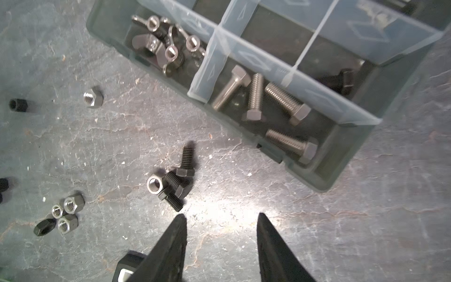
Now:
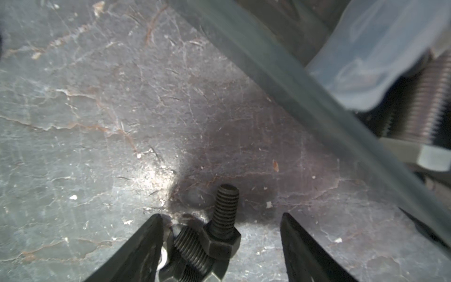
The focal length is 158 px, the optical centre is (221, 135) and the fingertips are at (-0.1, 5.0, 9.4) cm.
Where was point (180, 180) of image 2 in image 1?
[168, 148]
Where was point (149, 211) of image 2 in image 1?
[155, 166]
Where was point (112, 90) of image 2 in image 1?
[141, 110]
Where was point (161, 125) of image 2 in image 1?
[160, 122]
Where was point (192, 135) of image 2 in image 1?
[172, 125]
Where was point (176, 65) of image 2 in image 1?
[165, 97]
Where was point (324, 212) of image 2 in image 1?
[238, 158]
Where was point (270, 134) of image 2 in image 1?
[205, 120]
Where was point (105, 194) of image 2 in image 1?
[137, 160]
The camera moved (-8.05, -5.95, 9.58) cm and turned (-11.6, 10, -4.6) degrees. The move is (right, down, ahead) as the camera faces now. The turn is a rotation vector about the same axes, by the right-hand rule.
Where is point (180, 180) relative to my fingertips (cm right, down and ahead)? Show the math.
Match in image 1: (168, 148)
Lens distortion: small
Corrected for the turn = (168, 148) rotated by (11.6, -10, 4.6) degrees = (135, 110)
Parallax in y = 110 - 180 = -70 px
Pixels from centre = 110 - 135 = -25 px
Depth = (focal length * move down - pixels from centre * move ahead) / parallax = (158 * (-5.95) - (-25) * 9.58) / (-70) = (-940.1 - (-239.5)) / (-70) = -700.6 / (-70) = 10.0 cm
Right of the camera = (x - centre x) * depth / focal length = (180 - 221) * 10.0 / 158 = -2.6 cm
Down from the camera = (y - centre y) * depth / focal length = (180 - 135) * 10.0 / 158 = 2.8 cm
Offset = (right, down, depth) - fingertips = (-2.6, 2.8, 10.0) - (-0.1, 5.0, 9.4) = (-2.5, -2.2, 0.6) cm
Between the fingers? no
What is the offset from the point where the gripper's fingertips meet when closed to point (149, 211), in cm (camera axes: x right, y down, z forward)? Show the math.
Match in image 1: (155, 166)
Lens distortion: small
Corrected for the turn = (155, 166) rotated by (11.6, -10, 4.6) degrees = (120, 128)
Parallax in y = 128 - 211 = -83 px
Pixels from centre = 128 - 135 = -7 px
Depth = (focal length * move down - pixels from centre * move ahead) / parallax = (158 * (-5.95) - (-7) * 9.58) / (-83) = (-940.1 - (-67.06)) / (-83) = -873.04 / (-83) = 10.5 cm
Right of the camera ~ -4.8 cm
Down from the camera ~ 4.8 cm
Offset = (right, down, depth) - fingertips = (-4.8, 4.8, 10.5) - (-0.1, 5.0, 9.4) = (-4.7, -0.2, 1.1) cm
Between the fingers? maybe
